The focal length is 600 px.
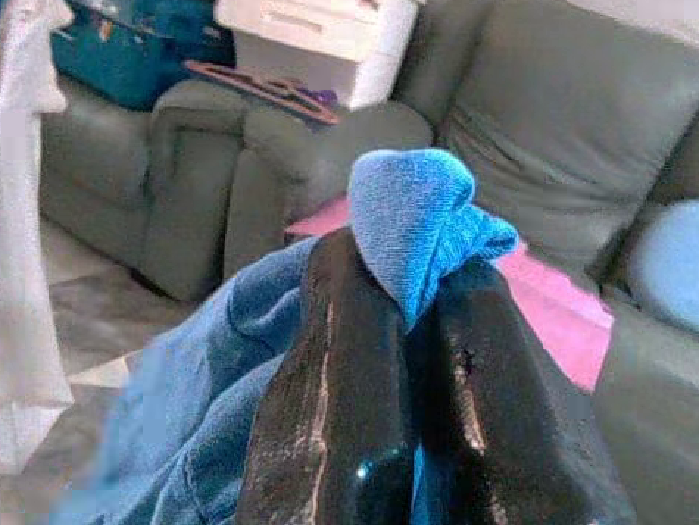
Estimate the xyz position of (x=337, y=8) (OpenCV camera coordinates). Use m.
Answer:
(-0.023, -0.496, 1.130)

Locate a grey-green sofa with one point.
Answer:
(576,130)

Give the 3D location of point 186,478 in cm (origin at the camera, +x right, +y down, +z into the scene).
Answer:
(-2.9, 3.8, 10.6)

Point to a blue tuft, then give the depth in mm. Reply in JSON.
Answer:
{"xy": [417, 222], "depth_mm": 74}

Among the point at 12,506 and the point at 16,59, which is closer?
the point at 16,59

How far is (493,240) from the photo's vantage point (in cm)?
8.6

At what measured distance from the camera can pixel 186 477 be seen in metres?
0.11

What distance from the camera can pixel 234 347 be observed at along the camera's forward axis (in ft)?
0.41

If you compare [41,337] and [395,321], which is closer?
[395,321]

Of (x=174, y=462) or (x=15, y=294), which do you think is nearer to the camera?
(x=174, y=462)

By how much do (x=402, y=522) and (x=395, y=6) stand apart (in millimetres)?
1237

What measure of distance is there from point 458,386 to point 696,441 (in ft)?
3.49

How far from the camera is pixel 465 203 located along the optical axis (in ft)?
0.26

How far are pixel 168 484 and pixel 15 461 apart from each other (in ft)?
3.17

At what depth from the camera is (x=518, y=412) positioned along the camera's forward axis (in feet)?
0.20

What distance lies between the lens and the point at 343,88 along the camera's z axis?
1.19 metres

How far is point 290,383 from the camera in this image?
0.07 m

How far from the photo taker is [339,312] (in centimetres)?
7.0

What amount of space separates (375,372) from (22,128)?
2.683 ft
